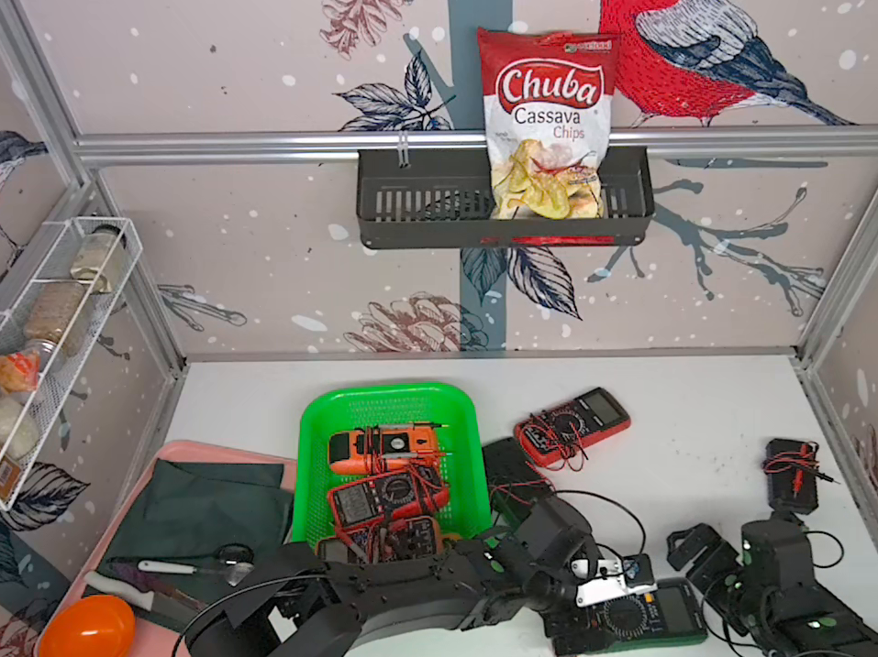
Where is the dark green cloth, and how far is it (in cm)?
(179, 505), 101.8 cm
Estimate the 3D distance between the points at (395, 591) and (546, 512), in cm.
20.8
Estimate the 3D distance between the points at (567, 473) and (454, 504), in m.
0.183
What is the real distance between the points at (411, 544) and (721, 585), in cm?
38.6
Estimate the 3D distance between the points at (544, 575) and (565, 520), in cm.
8.5
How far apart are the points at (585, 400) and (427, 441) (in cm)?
27.9
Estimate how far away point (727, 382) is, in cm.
120.4
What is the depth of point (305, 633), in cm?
47.6
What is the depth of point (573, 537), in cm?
69.4
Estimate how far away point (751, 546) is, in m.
0.692
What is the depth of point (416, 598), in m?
0.557
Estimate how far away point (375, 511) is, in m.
0.960
